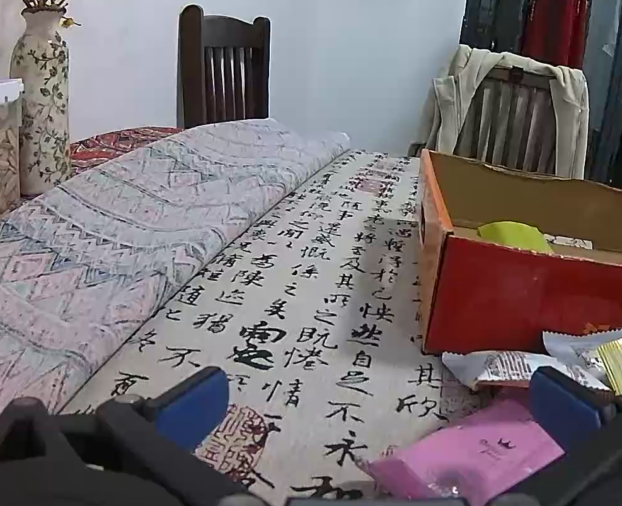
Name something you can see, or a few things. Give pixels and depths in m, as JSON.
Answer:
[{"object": "pink packet", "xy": [476, 448], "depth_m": 0.157}]

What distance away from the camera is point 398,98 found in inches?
73.32

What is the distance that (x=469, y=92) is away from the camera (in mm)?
1318

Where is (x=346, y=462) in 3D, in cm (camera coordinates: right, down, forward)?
(1.3, 8.6, 18.0)

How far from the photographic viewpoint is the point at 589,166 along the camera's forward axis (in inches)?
76.23

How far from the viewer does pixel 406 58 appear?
1808mm

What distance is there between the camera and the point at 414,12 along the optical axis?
1737mm

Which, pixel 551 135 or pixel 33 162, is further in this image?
pixel 551 135

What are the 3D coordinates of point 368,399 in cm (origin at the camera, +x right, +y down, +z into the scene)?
(2.6, 7.0, 21.6)

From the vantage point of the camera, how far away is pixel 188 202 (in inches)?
16.33

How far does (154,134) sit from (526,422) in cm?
72.6

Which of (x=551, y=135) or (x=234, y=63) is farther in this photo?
(x=551, y=135)

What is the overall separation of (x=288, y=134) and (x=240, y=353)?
461mm

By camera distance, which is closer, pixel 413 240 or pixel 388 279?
pixel 388 279

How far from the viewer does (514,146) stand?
4.414 feet

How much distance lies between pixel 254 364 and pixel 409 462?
10.4 centimetres

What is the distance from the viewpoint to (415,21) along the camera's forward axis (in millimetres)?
1754

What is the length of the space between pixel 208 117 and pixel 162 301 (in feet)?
2.63
